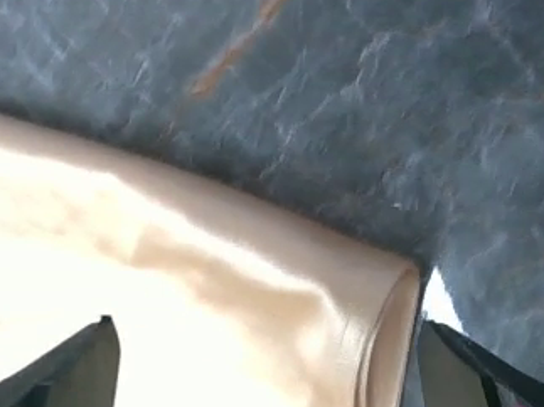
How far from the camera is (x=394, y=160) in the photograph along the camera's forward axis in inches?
7.02

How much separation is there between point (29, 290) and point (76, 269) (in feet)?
0.107

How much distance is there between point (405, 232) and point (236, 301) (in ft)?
0.205

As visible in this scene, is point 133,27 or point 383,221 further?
point 133,27

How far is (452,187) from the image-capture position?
173 mm

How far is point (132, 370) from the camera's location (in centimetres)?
25.6

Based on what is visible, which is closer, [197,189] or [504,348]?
[504,348]

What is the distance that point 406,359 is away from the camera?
0.193 m

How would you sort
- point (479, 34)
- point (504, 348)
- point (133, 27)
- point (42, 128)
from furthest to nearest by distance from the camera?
1. point (42, 128)
2. point (133, 27)
3. point (504, 348)
4. point (479, 34)

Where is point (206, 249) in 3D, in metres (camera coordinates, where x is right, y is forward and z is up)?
(-0.021, 0.213, -0.015)

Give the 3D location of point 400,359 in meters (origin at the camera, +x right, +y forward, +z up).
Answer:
(0.038, 0.191, -0.046)

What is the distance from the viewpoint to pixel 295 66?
0.604 feet

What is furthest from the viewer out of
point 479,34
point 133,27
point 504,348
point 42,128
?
point 42,128

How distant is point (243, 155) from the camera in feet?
0.660

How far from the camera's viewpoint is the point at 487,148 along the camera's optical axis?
0.165m

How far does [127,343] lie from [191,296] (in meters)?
0.044

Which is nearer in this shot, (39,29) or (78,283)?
(39,29)

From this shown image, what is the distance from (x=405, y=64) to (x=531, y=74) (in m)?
0.031

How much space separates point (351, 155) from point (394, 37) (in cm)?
3.4

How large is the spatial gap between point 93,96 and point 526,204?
14.1 cm

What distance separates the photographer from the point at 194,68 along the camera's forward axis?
0.655 ft

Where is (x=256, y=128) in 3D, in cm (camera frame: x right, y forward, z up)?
(-0.4, 19.6, 2.2)

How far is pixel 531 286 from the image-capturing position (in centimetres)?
17.1
